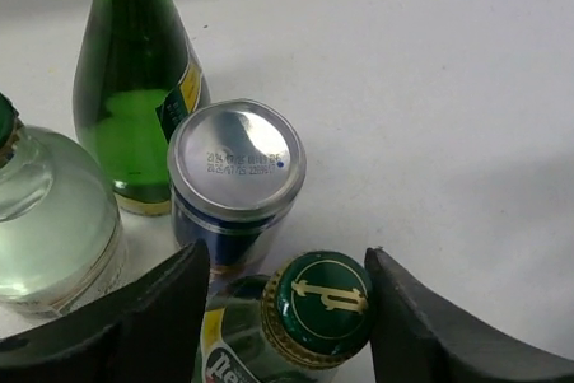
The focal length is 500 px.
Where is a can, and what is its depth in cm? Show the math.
Location: (237, 159)
Edge pixels: (172, 197), (299, 190)
Span in pixels = √((299 − 172)² + (197 − 190)²) = 127 px
True span ≈ 4.8 cm
Distance = focal length × true span / span in pixels = 500 × 4.8 / 127 = 18.9 cm
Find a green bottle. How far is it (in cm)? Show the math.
Location: (138, 76)
Edge pixels: (80, 52), (194, 52)
Span in pixels = 194 − 80 = 114 px
True span ≈ 4.5 cm
Distance = focal length × true span / span in pixels = 500 × 4.5 / 114 = 19.7 cm
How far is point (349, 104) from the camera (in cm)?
37.4
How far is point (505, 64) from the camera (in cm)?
43.0
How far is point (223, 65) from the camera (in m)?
0.362
